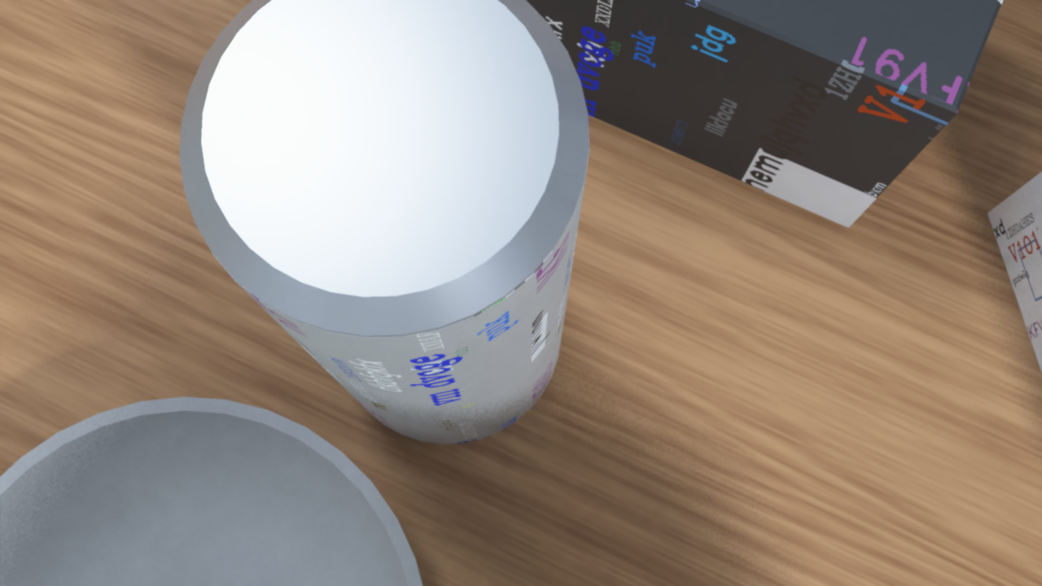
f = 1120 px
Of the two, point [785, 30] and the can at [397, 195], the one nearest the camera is the can at [397, 195].
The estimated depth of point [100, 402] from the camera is 26.8 cm.
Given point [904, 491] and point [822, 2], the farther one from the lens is point [904, 491].
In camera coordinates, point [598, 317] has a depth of 27.2 cm.
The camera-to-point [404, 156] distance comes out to 14.0 cm.
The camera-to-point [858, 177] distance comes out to 24.9 cm.
